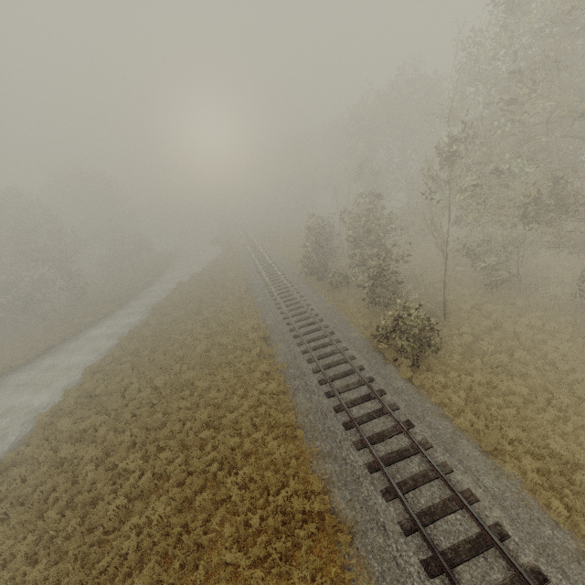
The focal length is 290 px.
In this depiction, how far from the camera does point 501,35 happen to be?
45.6 feet

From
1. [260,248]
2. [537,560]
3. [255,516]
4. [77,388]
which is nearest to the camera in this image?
[537,560]

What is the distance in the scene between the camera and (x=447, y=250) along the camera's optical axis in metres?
15.9

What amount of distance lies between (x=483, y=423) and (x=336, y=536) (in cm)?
698

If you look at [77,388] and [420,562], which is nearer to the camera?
[420,562]

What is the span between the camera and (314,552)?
353 inches

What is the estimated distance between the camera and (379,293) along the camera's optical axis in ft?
62.2

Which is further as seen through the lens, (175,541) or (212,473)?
(212,473)

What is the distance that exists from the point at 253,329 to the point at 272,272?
36.5ft

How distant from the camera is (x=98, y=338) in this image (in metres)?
28.0

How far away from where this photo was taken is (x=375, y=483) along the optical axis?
977 cm

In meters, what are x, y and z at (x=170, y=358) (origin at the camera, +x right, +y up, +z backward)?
(-8.87, -4.81, -21.25)

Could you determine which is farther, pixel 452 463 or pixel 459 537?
pixel 452 463

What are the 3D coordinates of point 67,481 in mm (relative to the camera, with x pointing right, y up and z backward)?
(-10074, -8439, -13078)

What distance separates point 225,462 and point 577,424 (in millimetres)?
13266

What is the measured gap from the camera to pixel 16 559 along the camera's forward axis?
1030 centimetres

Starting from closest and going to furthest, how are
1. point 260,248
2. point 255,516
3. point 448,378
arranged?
point 255,516, point 448,378, point 260,248

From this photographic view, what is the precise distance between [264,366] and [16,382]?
2130 cm

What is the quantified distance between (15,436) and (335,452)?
62.2 feet

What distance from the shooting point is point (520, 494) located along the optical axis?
8.77 m

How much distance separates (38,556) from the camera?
1038 cm
